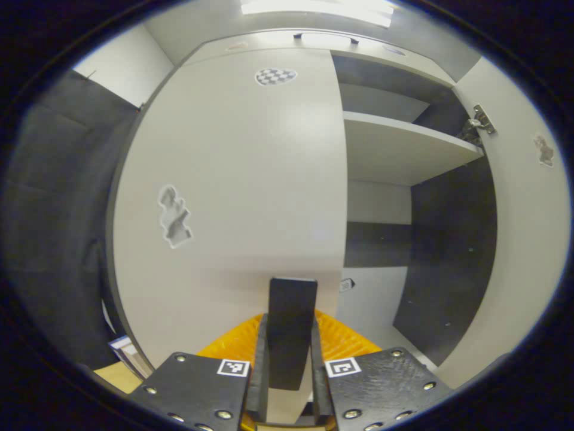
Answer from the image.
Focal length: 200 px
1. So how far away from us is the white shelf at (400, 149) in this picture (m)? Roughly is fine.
The white shelf at (400, 149) sits about 0.24 meters away.
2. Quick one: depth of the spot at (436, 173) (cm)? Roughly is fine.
Close to 31 centimeters.
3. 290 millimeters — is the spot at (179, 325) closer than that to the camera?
yes
